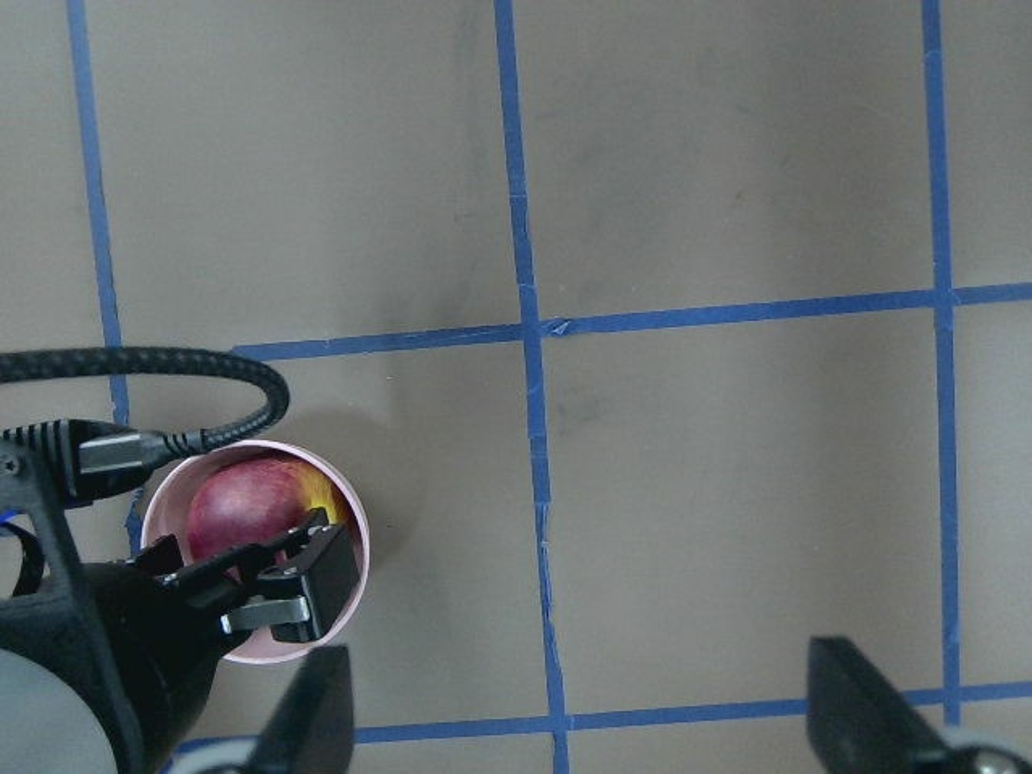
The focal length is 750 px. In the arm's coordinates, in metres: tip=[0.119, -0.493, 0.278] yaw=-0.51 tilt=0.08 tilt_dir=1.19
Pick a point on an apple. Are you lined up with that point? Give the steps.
Apple: at (263, 495)
Spot straight below the gripper: (549, 477)
Error right in the picture ≈ -0.143 m
Error up in the picture ≈ 0.004 m
Picture right, in the arm's axes = (cos(yaw), sin(yaw)) = (cos(-0.51), sin(-0.51)) = (0.873, -0.488)
Picture up, in the arm's axes = (-sin(yaw), cos(yaw)) = (0.488, 0.873)
Move = error right × picture right + error up × picture up = -0.143 × (0.873, -0.488) + 0.004 × (0.488, 0.873) = (-0.123, 0.073) m
Goal = tip + move = (0.119, -0.493) + (-0.123, 0.073) = (-0.004, -0.420) m
Distance to move = √((-0.123)² + 0.073²) = 0.143 m
Lined up (within 0.02 m)? 0.143 ≥ 0.02, so no
